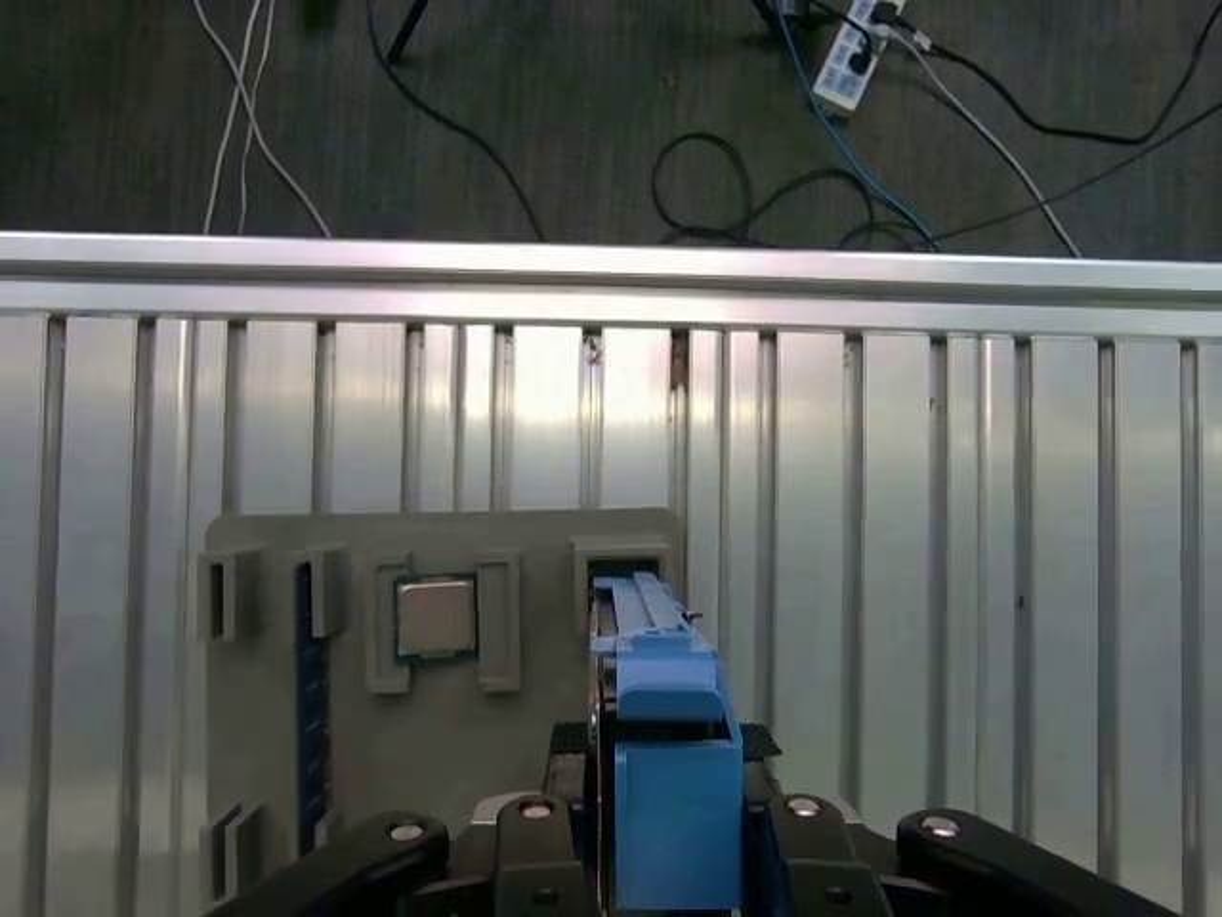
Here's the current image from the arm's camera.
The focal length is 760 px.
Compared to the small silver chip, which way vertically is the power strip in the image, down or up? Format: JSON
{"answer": "up"}

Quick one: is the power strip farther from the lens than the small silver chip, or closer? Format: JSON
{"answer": "farther"}

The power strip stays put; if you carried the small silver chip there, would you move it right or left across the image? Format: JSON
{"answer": "right"}

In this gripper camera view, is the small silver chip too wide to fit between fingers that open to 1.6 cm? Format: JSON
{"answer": true}

